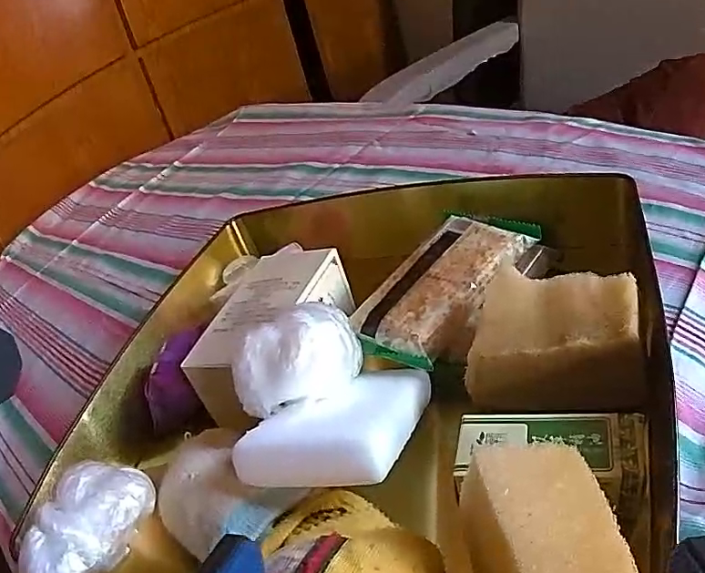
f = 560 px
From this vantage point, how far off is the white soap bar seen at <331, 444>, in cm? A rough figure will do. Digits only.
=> 19
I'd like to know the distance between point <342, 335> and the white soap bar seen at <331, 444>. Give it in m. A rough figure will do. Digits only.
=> 0.05
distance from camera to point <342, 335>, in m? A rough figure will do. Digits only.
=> 0.23
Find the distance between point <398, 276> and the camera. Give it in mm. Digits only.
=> 291
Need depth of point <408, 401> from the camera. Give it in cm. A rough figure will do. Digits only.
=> 23
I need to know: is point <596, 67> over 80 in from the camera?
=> no
